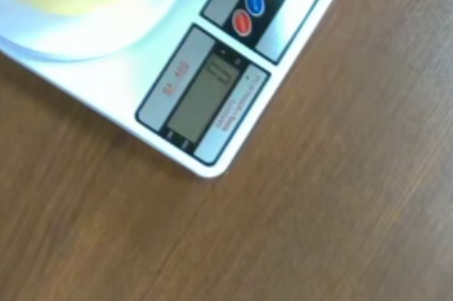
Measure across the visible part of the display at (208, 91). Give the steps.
True size ≈ 5.0 cm
Edge pixels: (181, 135), (226, 63)
Size in the image = √((226 - 181)² + (135 - 63)²) = 85 px
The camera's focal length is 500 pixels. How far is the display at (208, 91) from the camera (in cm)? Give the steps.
Depth = focal length × true size / size in the image = 500 × 5.0 / 85 = 29.4 cm
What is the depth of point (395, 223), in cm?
30.4
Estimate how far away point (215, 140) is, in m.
0.29
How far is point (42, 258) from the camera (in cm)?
30.9
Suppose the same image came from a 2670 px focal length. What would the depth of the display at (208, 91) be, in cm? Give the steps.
Depth = focal length × true size / size in the image = 2670 × 5.0 / 85 = 157.1 cm
